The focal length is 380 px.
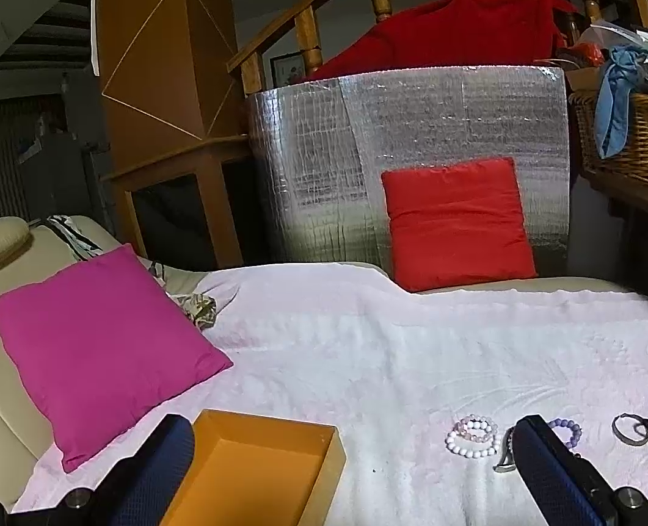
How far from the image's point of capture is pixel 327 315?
0.776m

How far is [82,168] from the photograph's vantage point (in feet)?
12.895

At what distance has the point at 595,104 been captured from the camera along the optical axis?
66.3cm

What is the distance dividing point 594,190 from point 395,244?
0.711 m

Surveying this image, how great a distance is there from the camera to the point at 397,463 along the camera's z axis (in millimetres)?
402

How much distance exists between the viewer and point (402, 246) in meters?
1.018

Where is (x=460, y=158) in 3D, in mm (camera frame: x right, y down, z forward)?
(413, -330, 1079)

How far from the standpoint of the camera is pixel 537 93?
91.8 cm

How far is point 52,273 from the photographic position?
2.608ft

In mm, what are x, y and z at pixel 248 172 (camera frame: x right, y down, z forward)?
(-254, -304, 1220)

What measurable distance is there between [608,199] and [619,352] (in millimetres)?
763

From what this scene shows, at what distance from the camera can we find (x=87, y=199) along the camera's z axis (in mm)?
4005

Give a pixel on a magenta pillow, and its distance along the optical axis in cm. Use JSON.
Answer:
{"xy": [101, 343], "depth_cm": 58.3}

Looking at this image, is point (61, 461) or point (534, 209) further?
point (534, 209)

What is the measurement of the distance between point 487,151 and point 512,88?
22.2cm

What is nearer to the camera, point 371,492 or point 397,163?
point 371,492

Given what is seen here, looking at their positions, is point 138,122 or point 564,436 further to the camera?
point 138,122

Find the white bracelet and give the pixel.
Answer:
(471, 436)

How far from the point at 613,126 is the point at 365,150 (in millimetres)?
727
